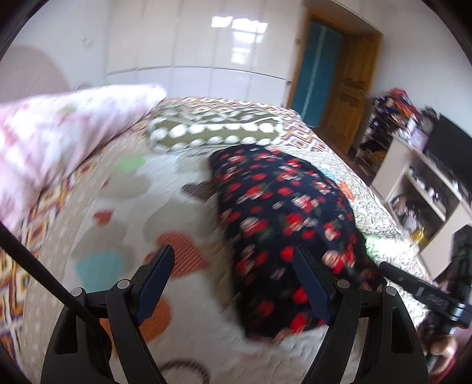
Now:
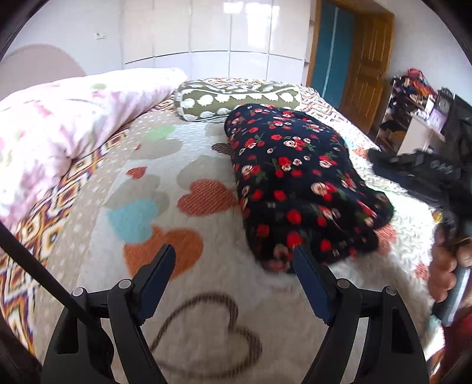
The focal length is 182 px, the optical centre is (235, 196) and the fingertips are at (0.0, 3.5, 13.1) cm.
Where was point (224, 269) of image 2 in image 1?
[195, 336]
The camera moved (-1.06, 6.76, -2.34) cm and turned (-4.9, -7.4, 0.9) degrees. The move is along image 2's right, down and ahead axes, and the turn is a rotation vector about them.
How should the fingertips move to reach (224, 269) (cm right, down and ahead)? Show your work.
Same point in image 1: (195, 336)
Lens distortion: too large to triangulate
Estimated depth ≈ 21.2 cm
Right of the camera ≈ -1.3 cm
Down from the camera ≈ 8.9 cm
Offset = (right, down, depth) - fingertips = (-1.3, 8.9, 21.2) - (0.0, 3.5, 13.1) = (-1.3, 5.4, 8.1) cm
Between the fingers? no
